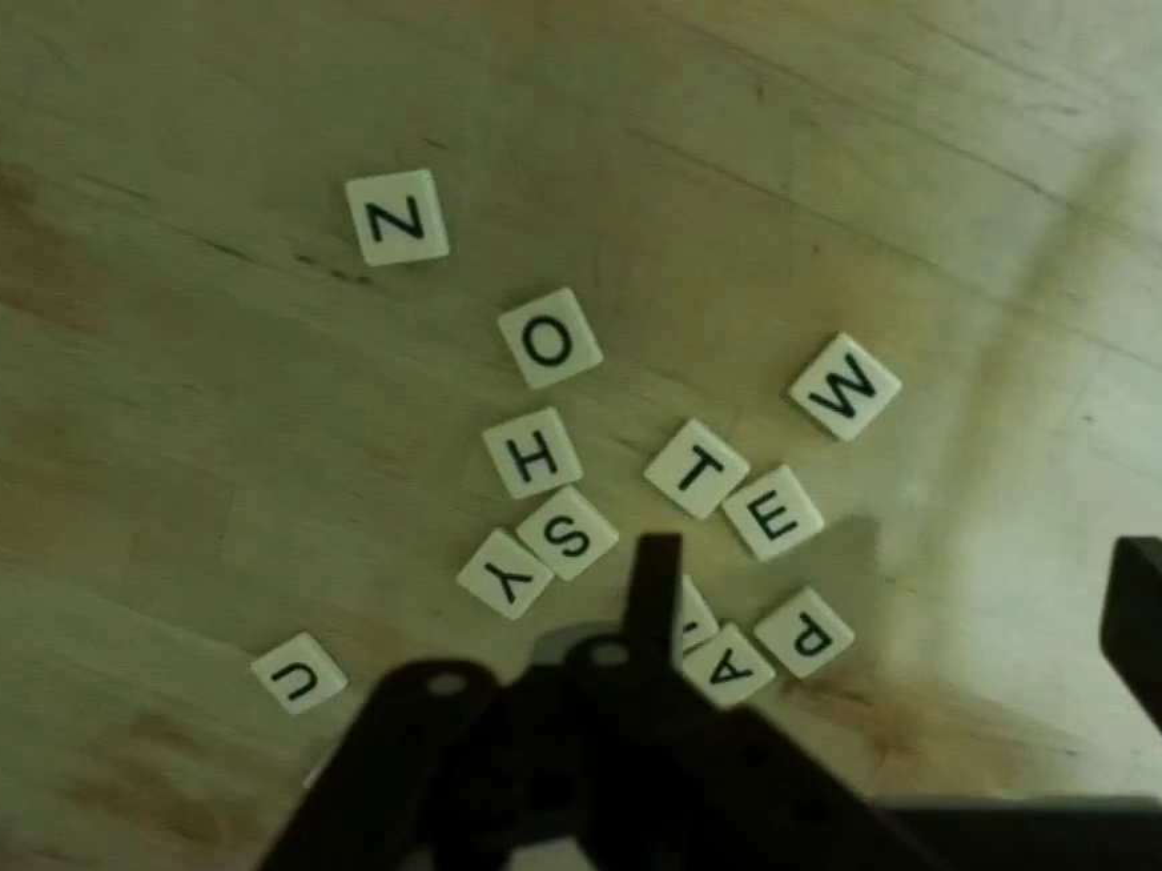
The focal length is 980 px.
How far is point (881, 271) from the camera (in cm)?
21.5
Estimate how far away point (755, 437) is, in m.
0.232
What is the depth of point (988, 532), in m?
0.236
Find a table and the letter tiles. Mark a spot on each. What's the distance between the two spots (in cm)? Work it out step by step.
Table: at (185, 400), depth ≈ 23.7 cm
Letter tiles: at (696, 468), depth ≈ 23.3 cm
Offset across the image ≈ 12.5 cm
Depth offset = 23.7 - 23.3 = 0.4 cm
Straight-line distance = sqrt(offset across the image^2 + depth offset^2) = sqrt(12.5^2 + 0.4^2) = 12.5 cm
